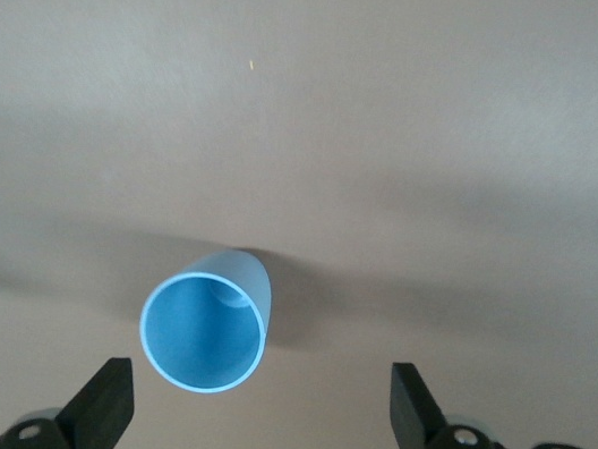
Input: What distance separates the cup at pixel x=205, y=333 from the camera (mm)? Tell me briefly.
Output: Approximately 331 millimetres.
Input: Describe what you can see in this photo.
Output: A light blue cup stands on a plain greyish-beige surface, with its open top facing the camera. Two black gripper fingers come in from the bottom corners, and soft shadows spread out to either side of the cup. The rest of the surface is mostly empty apart from a tiny pale speck near the top.
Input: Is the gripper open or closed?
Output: It's open
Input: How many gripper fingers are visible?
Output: Two
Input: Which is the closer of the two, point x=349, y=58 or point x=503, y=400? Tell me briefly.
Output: Point x=349, y=58, I think.
